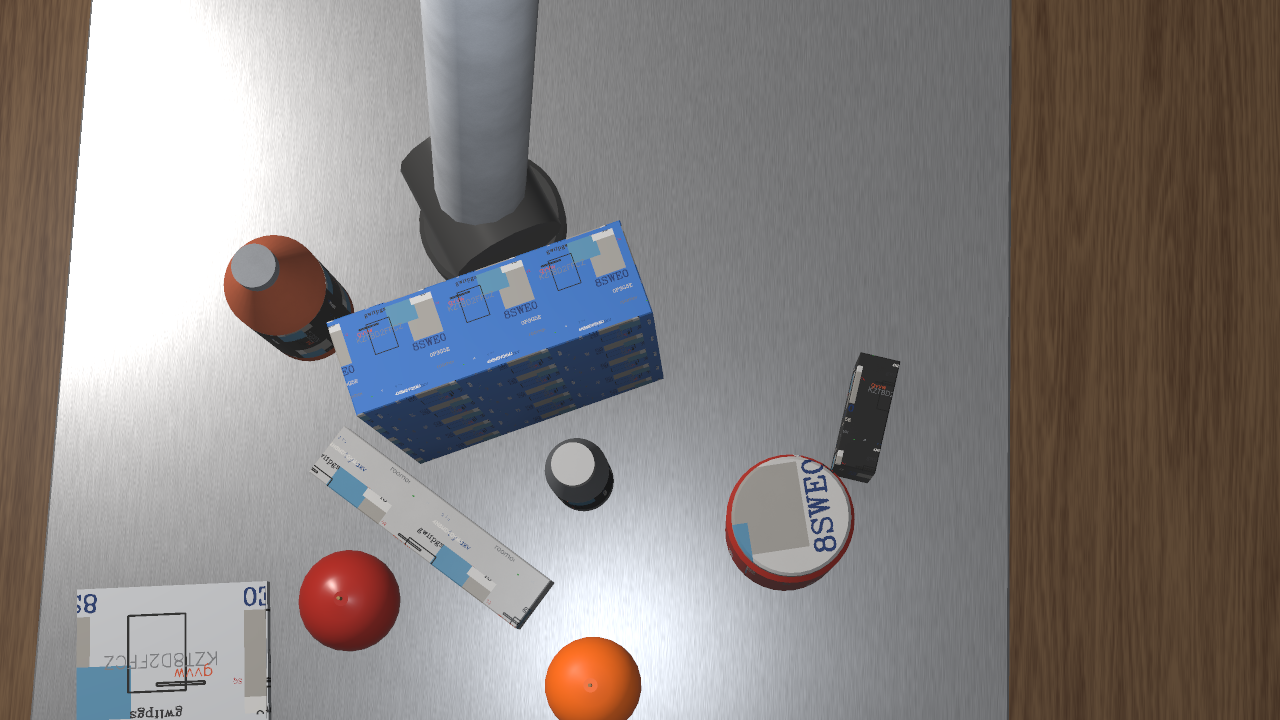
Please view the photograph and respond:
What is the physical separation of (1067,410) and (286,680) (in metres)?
1.09

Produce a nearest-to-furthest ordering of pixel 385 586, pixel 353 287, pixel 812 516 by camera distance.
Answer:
pixel 812 516, pixel 385 586, pixel 353 287

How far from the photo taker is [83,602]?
1443 millimetres

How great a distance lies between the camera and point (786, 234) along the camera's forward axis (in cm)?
148.0

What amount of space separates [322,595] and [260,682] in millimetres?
99

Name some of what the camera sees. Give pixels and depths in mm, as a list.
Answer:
- bottle (286, 296): 1331 mm

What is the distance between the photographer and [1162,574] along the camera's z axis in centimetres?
217.8

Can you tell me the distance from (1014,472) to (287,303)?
1107 millimetres

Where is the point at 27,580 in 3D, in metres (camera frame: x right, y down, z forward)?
(-0.702, 0.253, 2.225)

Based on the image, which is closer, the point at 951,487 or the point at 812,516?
the point at 812,516

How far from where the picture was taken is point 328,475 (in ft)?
4.68

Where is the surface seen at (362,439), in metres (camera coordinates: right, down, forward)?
(-0.204, 0.059, 1.431)

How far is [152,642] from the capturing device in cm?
143.6

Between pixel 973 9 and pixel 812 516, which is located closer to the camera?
pixel 812 516

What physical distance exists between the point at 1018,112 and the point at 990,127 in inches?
31.93

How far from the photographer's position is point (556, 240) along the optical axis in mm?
1451

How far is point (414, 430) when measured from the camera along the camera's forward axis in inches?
51.82

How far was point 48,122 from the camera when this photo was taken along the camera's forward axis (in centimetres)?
231.5
